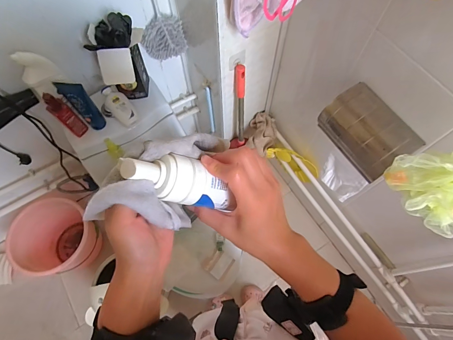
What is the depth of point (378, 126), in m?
0.63
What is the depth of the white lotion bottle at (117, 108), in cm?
86.7
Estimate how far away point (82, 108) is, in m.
0.77
